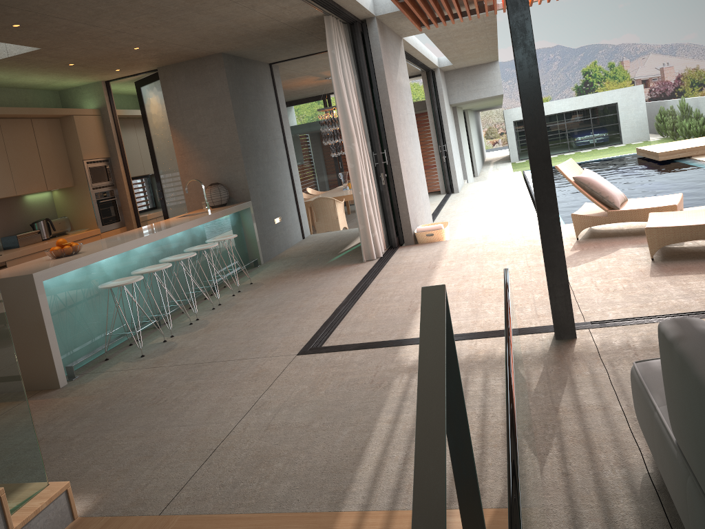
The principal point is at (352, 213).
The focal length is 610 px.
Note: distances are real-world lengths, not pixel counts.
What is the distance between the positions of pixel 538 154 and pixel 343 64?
4.14 meters

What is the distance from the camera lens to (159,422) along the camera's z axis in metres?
3.63

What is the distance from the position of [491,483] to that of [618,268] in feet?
10.9

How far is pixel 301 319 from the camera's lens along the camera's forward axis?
5307mm

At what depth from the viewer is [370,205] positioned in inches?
292

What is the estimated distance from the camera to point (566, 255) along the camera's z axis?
5.97m

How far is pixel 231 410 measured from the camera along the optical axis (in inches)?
142

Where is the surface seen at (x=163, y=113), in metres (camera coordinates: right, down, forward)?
(-2.77, -1.47, 8.93)

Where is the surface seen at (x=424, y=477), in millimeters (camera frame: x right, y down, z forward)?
(154, 564, 1299)

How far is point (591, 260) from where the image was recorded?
18.4 feet

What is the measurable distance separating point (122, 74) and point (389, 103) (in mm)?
3792

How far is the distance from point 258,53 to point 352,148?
8.53 feet

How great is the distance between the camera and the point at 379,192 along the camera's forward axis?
8081 millimetres

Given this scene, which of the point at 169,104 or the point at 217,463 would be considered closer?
the point at 217,463

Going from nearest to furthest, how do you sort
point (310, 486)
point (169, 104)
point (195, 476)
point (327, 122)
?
1. point (310, 486)
2. point (195, 476)
3. point (169, 104)
4. point (327, 122)

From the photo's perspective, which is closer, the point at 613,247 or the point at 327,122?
the point at 613,247

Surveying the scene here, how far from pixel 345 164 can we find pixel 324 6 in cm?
1474

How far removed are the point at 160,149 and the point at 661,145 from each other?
519 inches

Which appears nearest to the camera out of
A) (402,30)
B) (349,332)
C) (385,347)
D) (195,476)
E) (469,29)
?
(195,476)

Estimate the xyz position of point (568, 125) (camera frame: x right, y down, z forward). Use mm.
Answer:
(11130, -4520, 31373)

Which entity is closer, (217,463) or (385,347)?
(217,463)

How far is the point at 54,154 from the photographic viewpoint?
8116mm

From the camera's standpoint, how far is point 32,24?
5355 millimetres
